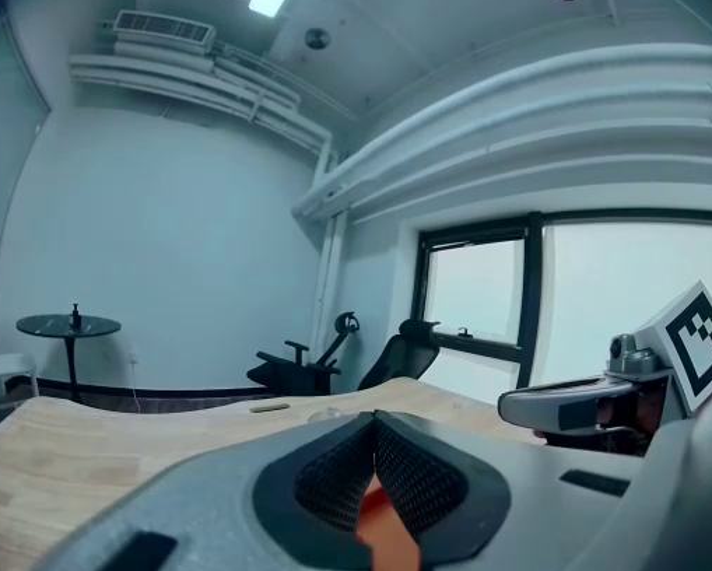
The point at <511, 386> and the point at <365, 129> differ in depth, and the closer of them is the point at <511, 386>.
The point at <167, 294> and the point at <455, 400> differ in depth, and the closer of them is the point at <455, 400>.
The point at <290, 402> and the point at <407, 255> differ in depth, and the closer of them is the point at <290, 402>.
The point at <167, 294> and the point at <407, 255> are 2.0 m apart.
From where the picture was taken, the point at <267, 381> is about 1.4 m away.
